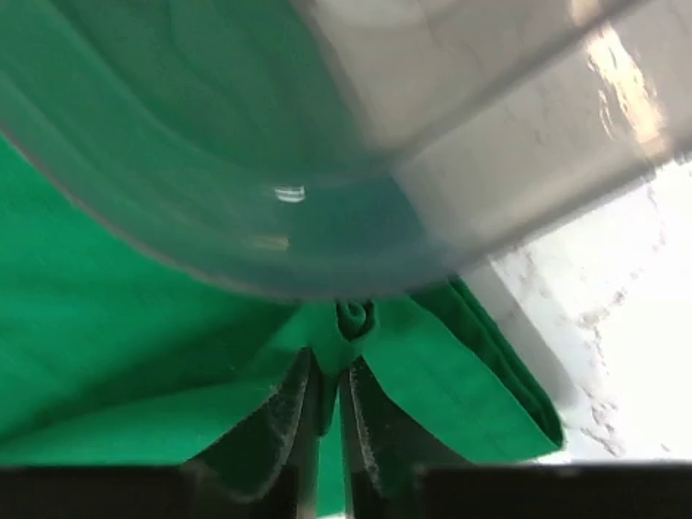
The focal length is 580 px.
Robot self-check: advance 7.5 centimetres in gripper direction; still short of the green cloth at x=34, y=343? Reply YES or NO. NO
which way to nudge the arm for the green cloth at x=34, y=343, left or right Left
